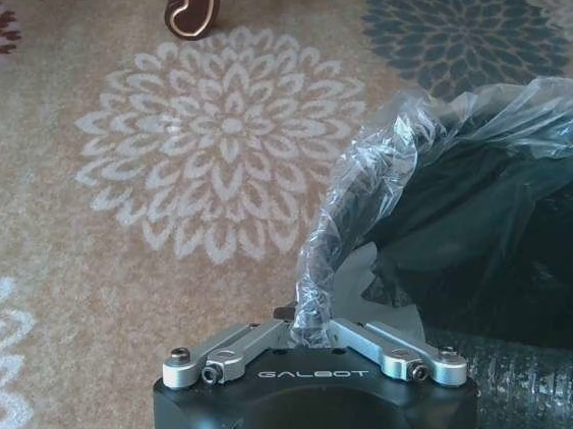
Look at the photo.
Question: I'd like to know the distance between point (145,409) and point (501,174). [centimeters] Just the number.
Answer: 40.6

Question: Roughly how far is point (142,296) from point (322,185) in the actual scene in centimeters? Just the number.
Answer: 27.7

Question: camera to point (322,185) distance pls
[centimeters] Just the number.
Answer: 56.7

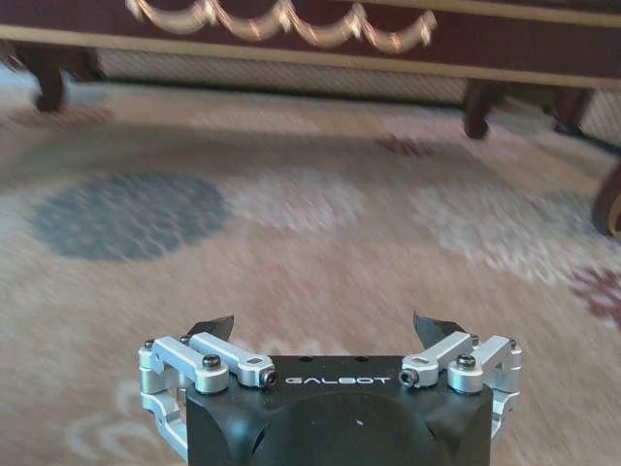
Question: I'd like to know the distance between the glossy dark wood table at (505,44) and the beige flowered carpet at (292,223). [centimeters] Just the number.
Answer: 47.6

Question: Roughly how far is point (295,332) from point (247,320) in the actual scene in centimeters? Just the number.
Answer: 6.8

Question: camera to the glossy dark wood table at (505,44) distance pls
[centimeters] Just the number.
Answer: 60.1

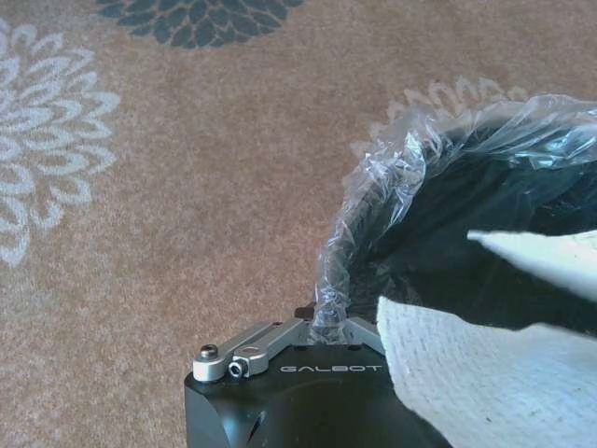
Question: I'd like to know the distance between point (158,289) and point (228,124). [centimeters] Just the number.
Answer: 24.0

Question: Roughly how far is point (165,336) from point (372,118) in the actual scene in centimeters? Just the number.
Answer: 39.6

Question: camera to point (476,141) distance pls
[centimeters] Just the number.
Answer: 17.6

